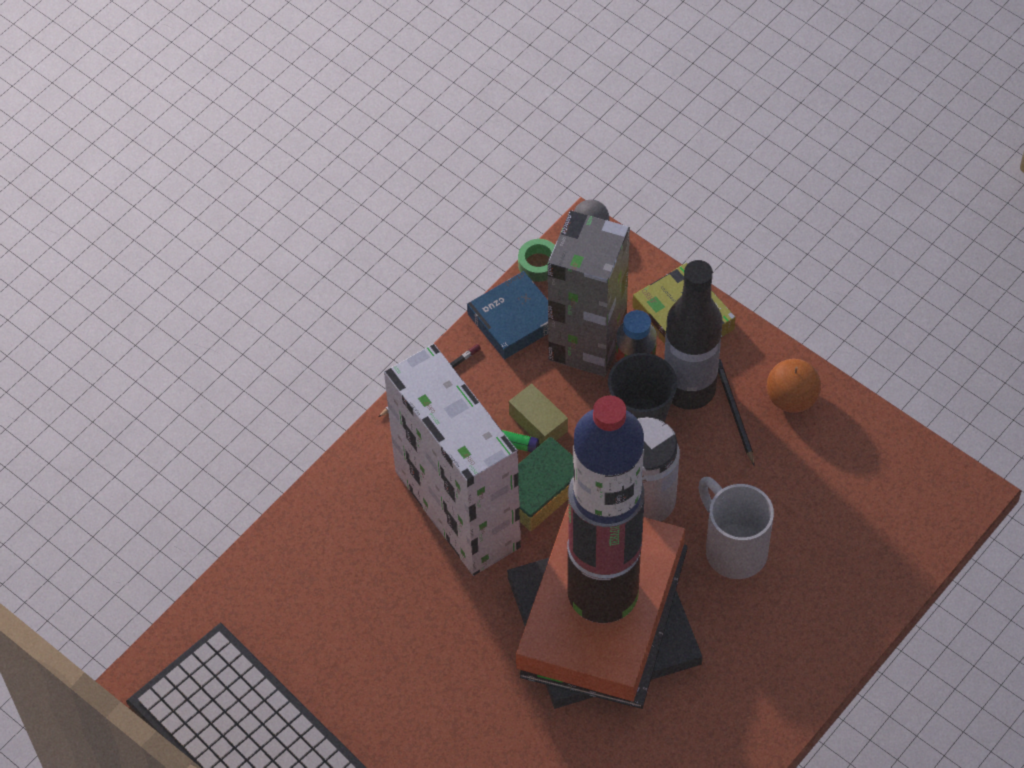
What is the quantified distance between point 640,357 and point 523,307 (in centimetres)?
17.0

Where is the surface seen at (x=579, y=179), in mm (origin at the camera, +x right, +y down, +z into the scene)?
(105, -318, 3974)

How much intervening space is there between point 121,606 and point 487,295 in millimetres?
960

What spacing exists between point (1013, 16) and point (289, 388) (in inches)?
52.39

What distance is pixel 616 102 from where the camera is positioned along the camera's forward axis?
13.292 ft

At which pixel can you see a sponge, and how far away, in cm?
(544, 482), 276.8 cm

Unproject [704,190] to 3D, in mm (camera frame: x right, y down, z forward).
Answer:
(298, -299, 3959)

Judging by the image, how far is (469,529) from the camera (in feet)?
8.74

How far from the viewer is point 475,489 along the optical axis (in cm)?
259.8

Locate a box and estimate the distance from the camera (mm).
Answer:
(587,292), 2746 mm

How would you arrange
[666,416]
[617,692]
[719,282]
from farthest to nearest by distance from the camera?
[719,282], [666,416], [617,692]

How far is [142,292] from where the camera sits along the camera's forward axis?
3879 millimetres

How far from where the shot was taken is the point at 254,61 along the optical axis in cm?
410.8

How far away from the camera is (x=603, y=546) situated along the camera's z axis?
8.187 ft

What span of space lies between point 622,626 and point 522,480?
0.22 meters

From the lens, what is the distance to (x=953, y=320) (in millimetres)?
3826

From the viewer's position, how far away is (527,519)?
2760 millimetres

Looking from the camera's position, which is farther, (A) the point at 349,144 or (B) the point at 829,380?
(A) the point at 349,144

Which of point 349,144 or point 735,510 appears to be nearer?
point 735,510
